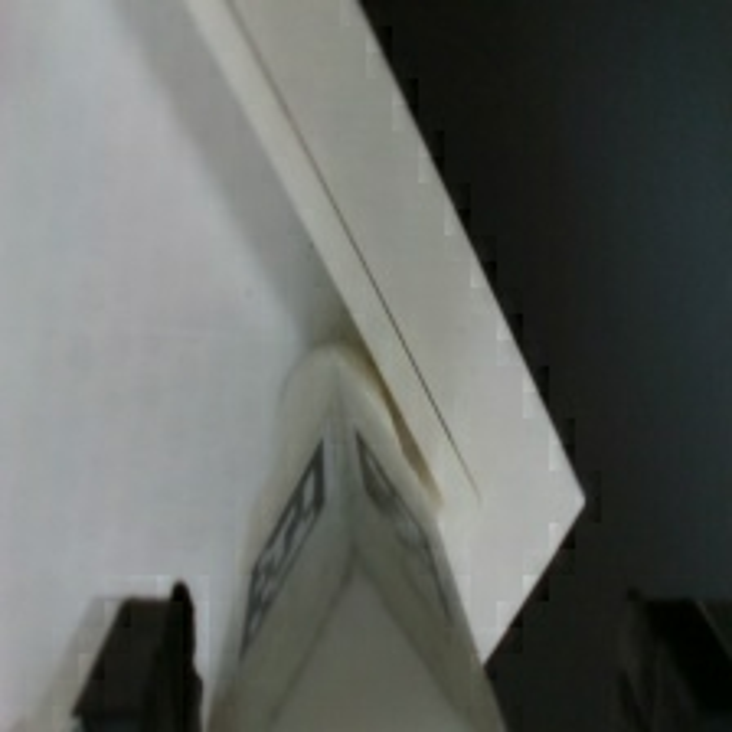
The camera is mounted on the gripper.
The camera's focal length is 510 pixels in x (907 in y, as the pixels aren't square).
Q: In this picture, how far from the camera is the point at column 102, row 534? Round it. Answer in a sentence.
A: The point at column 102, row 534 sits about 15cm away.
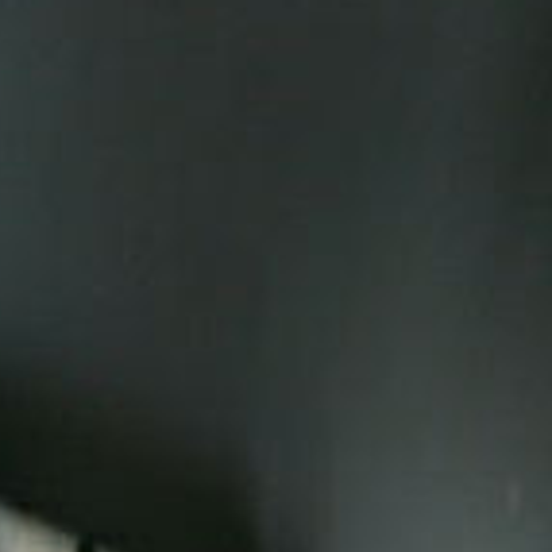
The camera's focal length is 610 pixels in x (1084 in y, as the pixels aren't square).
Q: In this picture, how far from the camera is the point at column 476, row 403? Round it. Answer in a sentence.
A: The point at column 476, row 403 sits about 16cm away.
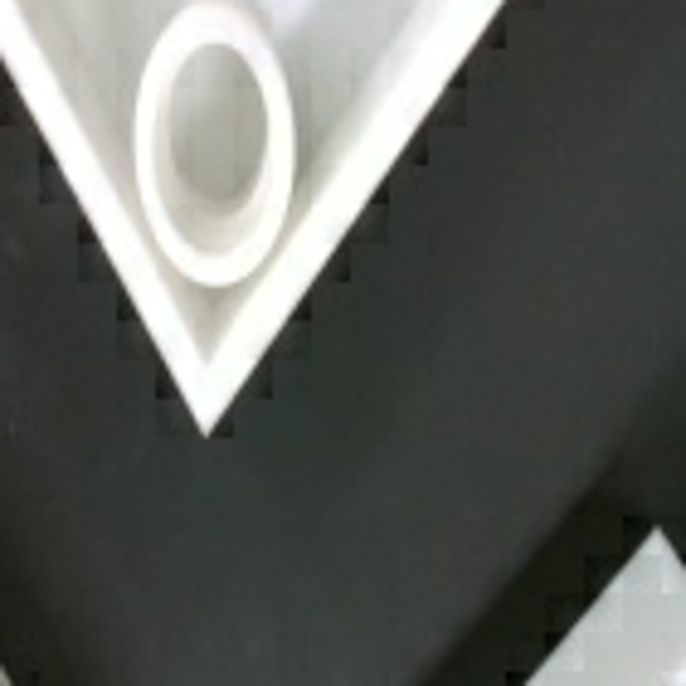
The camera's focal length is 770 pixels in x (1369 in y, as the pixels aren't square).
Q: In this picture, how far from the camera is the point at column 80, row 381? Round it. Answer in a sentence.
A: The point at column 80, row 381 sits about 19cm away.
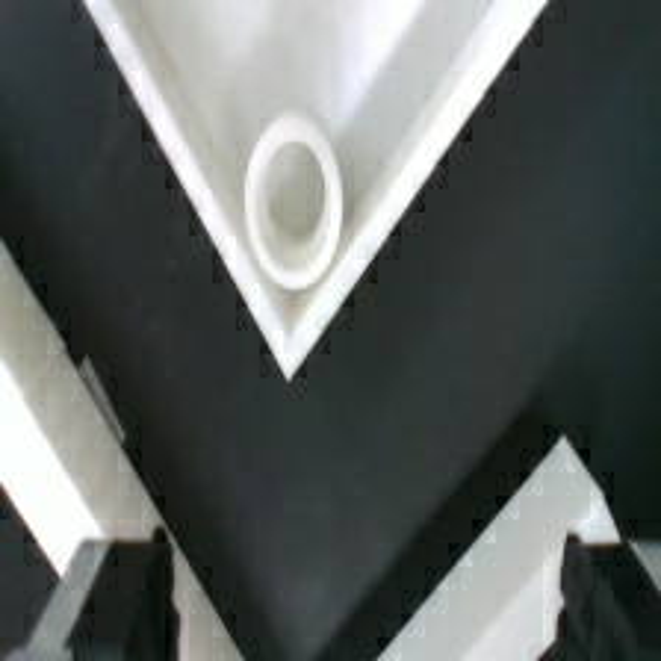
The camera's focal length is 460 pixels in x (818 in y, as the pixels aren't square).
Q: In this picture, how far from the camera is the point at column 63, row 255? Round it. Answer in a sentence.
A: The point at column 63, row 255 sits about 19cm away.
